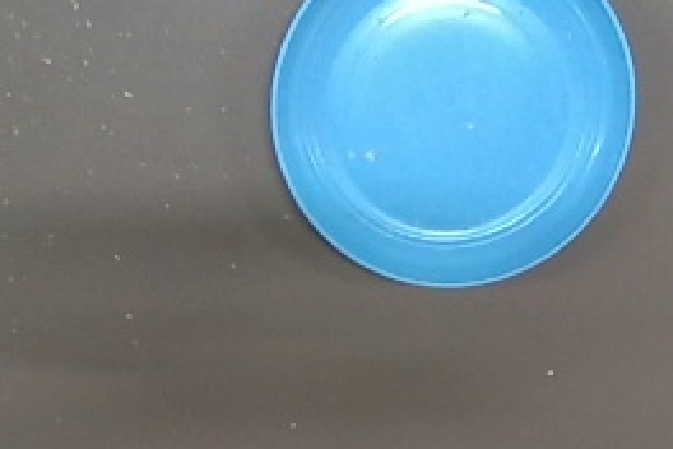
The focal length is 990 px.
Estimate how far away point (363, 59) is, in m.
0.54
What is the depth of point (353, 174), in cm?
56.0
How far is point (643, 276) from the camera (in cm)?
59.5
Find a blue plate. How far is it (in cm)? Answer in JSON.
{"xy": [455, 70], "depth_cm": 54.8}
